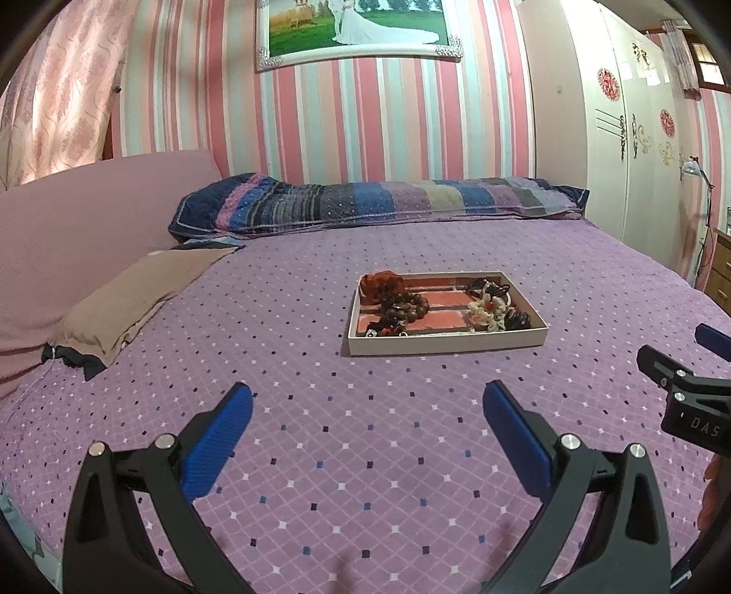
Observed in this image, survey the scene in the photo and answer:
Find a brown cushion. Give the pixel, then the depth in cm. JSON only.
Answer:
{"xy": [133, 297], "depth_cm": 61.8}

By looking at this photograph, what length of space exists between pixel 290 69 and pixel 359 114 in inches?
23.73

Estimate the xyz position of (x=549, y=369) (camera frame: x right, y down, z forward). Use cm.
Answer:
(28.4, 10.8, 35.7)

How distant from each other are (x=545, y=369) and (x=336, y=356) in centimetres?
33.5

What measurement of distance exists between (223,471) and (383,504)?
0.18m

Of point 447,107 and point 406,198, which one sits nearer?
point 406,198

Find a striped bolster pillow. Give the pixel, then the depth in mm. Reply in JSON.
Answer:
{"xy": [378, 201], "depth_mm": 1213}

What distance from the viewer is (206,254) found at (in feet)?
3.15

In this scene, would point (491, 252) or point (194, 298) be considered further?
point (491, 252)

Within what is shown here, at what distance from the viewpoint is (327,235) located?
1136 mm

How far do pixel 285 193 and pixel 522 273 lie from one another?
4.231 ft

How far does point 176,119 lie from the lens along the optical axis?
120.3 centimetres

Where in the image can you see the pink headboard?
(68, 219)

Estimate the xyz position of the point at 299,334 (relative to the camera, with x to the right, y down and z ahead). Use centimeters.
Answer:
(-12.2, 6.4, 50.9)

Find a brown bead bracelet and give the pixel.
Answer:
(406, 307)

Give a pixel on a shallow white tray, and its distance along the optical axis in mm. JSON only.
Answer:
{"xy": [445, 345], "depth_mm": 422}

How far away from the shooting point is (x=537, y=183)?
1.49m

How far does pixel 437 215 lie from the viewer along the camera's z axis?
1.20 metres

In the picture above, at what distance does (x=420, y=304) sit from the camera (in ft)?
1.78

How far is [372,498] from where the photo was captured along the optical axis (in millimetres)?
229

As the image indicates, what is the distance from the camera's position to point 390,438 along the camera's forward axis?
296mm

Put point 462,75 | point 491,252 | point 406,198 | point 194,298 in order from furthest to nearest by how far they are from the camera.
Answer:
point 462,75
point 406,198
point 491,252
point 194,298
